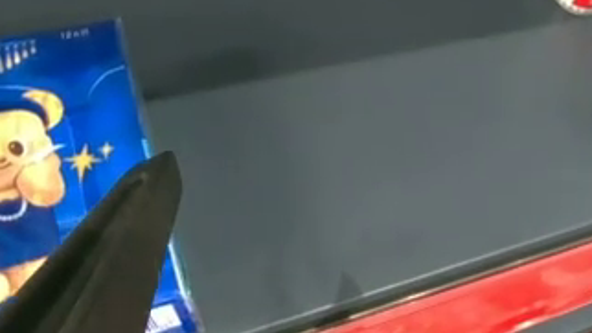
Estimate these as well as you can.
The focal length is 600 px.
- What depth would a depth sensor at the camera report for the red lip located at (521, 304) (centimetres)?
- around 29.3 centimetres
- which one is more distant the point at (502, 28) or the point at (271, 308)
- the point at (502, 28)
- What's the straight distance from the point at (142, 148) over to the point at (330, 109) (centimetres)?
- around 11.6 centimetres
